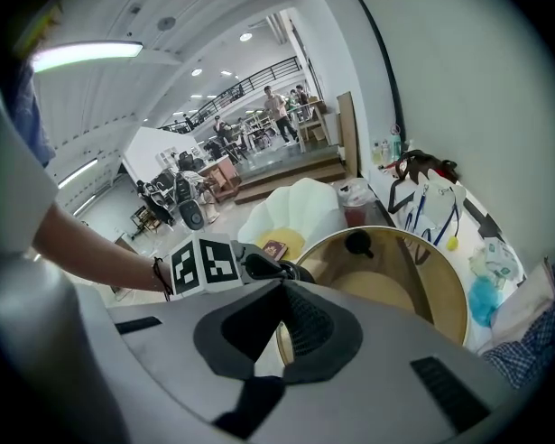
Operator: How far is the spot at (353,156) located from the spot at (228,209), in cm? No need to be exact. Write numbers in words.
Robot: two hundred six centimetres
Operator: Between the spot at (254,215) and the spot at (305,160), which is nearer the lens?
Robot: the spot at (254,215)
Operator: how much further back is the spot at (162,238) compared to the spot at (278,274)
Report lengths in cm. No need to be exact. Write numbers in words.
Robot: two hundred fifty centimetres
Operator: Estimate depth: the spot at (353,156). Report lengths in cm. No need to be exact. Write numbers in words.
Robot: one hundred thirty-six centimetres
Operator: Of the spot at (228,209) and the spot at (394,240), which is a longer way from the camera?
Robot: the spot at (228,209)
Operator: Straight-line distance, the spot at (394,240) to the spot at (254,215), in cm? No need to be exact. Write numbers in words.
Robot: one hundred three centimetres
